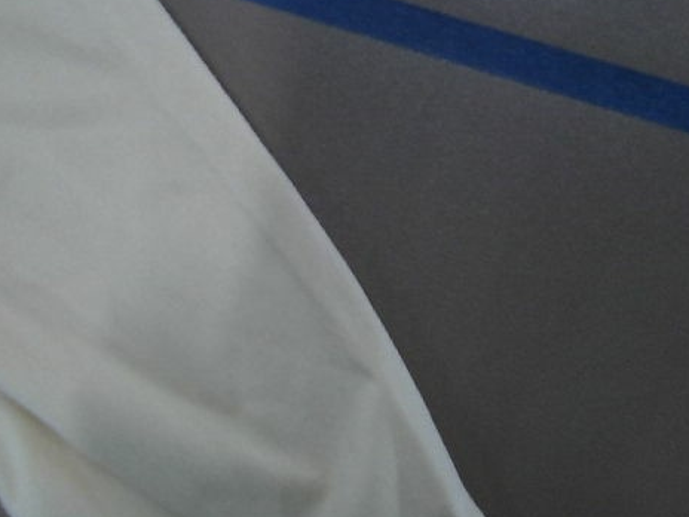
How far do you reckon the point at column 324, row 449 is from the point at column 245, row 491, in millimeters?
21 mm.
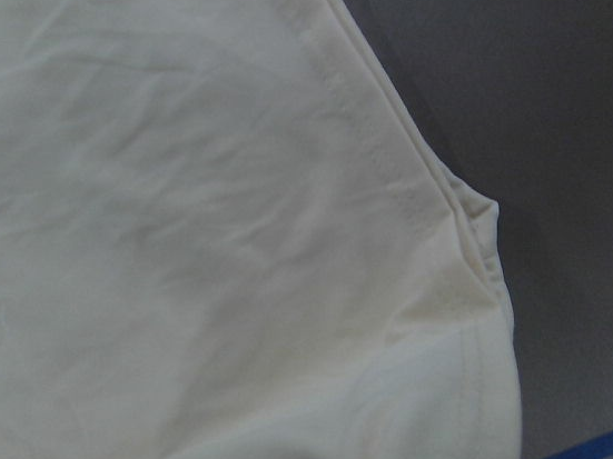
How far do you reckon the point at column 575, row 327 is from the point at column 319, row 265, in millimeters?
114 mm.
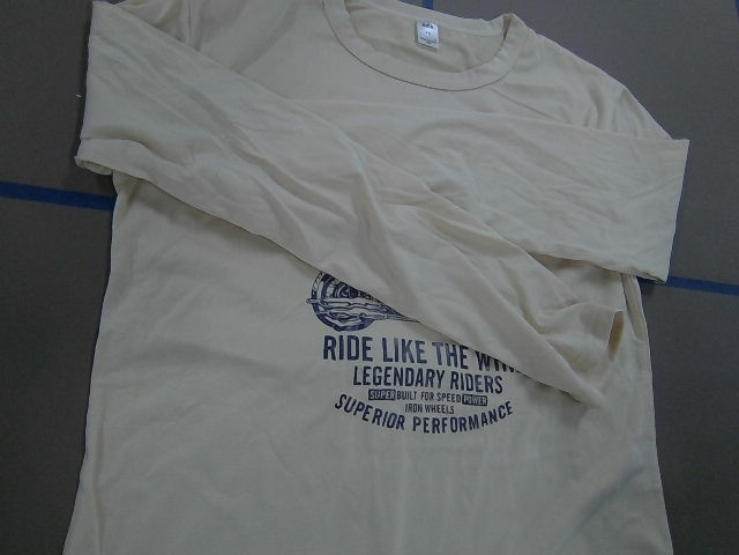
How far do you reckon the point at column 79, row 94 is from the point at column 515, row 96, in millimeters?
347 mm.
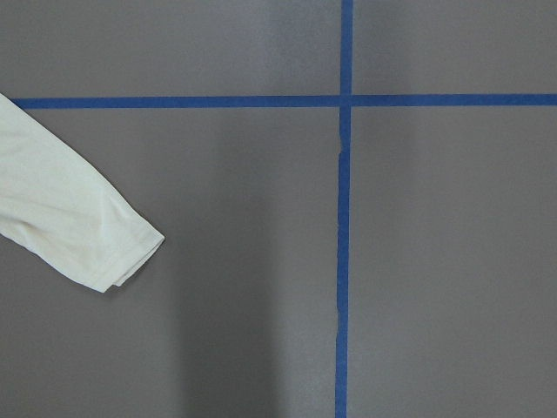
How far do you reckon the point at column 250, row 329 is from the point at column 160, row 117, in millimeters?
204 mm.
